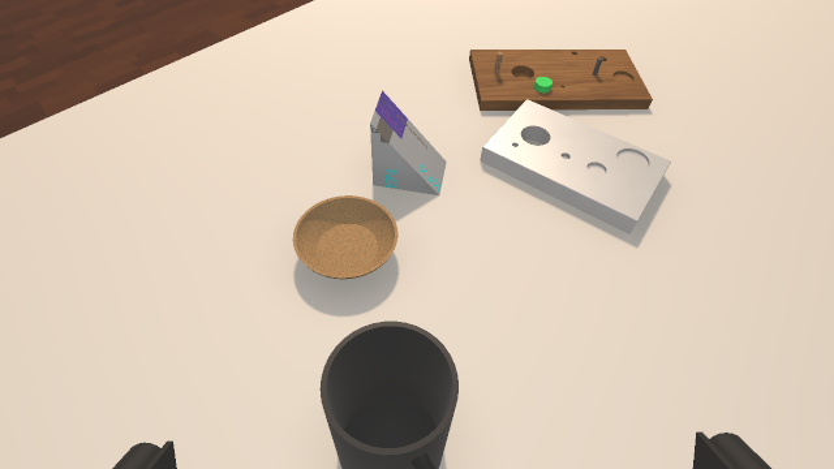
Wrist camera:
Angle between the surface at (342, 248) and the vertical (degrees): 90
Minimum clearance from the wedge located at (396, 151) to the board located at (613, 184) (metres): 0.03
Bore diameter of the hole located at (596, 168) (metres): 0.02
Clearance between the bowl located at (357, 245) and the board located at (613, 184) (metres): 0.13
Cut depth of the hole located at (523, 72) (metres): 0.01
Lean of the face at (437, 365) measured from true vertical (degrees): 0
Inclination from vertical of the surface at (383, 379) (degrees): 0
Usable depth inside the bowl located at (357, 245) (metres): 0.02
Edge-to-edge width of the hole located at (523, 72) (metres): 0.03
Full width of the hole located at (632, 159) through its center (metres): 0.03
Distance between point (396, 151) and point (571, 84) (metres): 0.25
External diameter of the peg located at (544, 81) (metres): 0.02
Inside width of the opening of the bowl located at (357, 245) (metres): 0.08
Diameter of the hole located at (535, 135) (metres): 0.03
